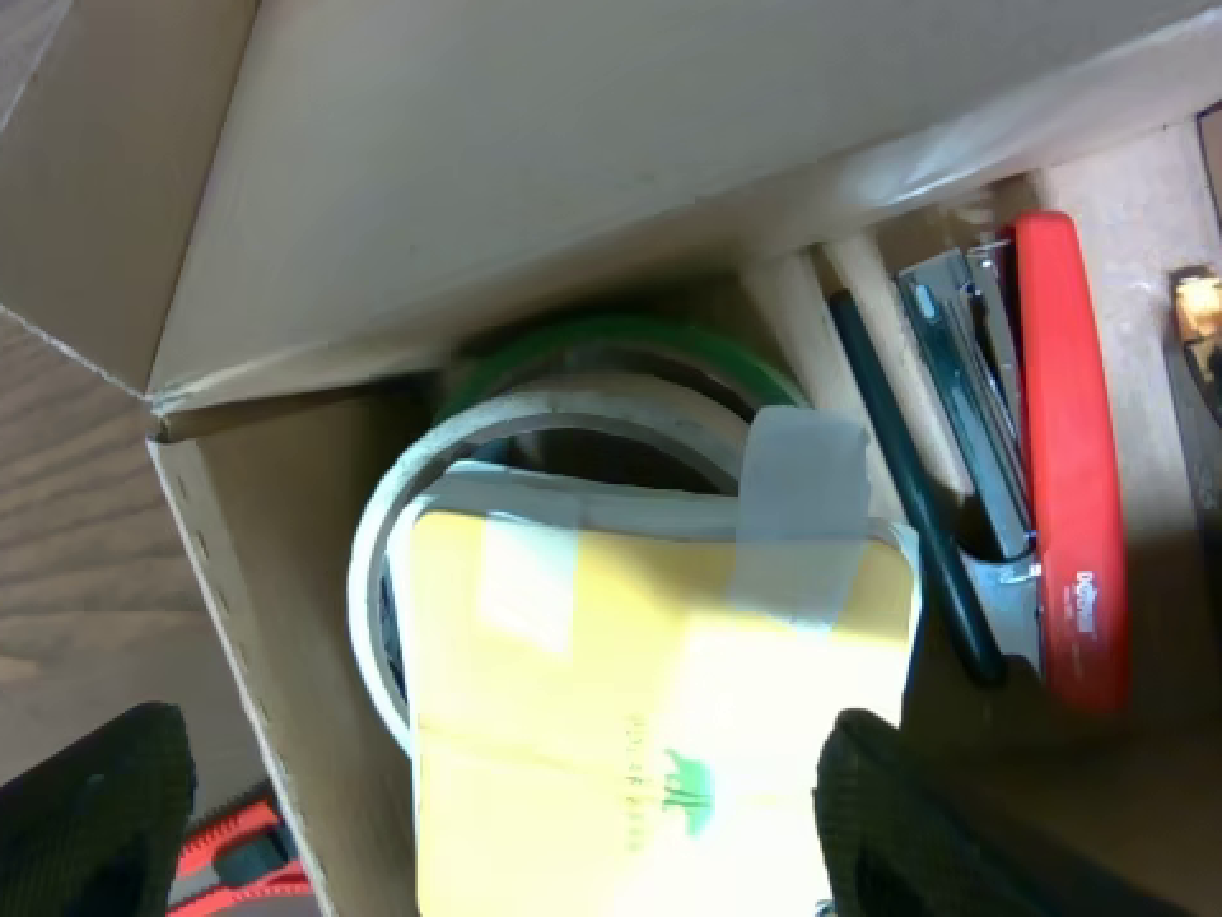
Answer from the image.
Measure the red utility knife at pixel column 1065, row 431 for me, longest side. I need it in centimeters.
=> 9.8 centimeters.
What's the as-the-crow-flies distance from the red utility knife at pixel column 1065, row 431 to the yellow notepad at pixel column 625, row 704, in centimeters?
=> 10.6 centimeters.
ok so the yellow notepad and the red utility knife at pixel column 1065, row 431, which one is further away from the camera in this shot
=> The red utility knife.
